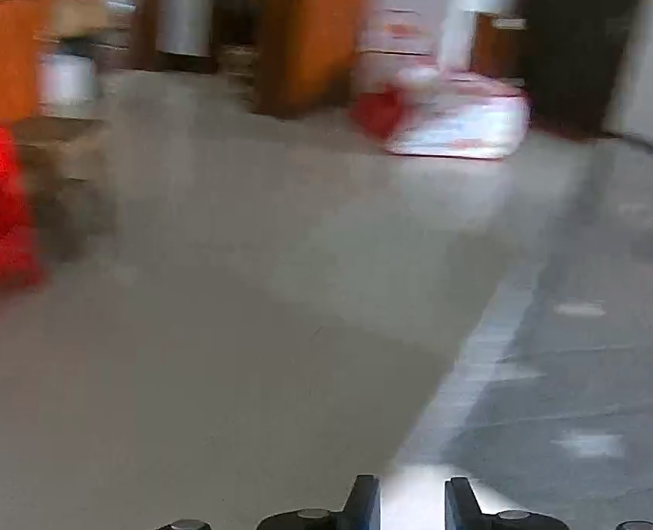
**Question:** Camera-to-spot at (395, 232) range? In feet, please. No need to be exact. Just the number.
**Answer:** 7

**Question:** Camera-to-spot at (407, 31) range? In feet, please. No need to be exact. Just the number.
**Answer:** 12

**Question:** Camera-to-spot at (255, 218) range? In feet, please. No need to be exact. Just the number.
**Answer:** 7

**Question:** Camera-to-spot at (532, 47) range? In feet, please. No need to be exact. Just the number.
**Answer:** 14

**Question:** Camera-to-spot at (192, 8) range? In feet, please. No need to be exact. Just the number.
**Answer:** 14

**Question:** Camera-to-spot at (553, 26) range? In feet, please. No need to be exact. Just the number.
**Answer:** 13

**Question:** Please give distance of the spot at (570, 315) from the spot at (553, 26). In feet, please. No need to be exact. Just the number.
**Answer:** 14

